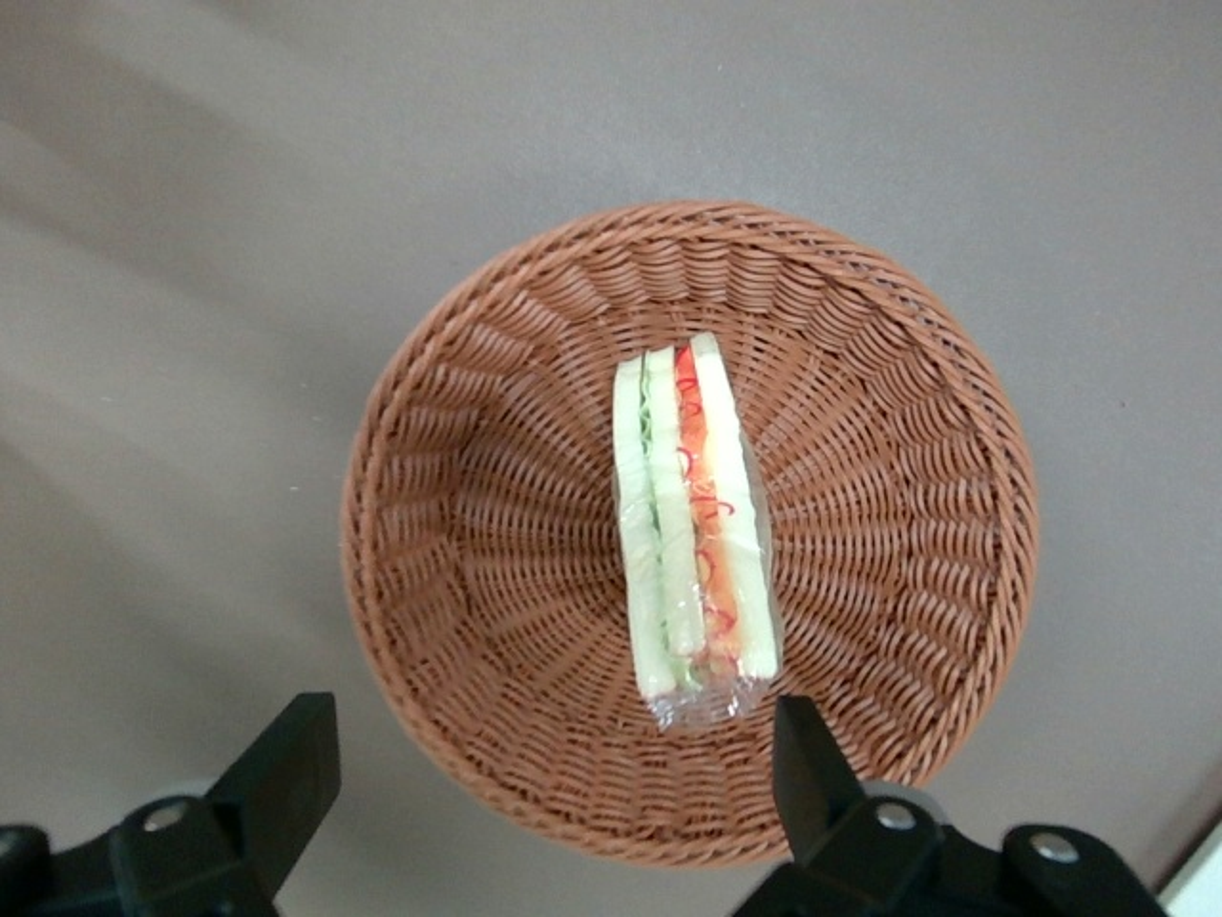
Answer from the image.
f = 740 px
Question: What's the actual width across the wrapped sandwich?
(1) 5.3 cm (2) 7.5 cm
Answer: 1

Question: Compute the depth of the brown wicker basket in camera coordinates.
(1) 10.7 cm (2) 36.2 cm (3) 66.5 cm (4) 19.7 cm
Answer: 2

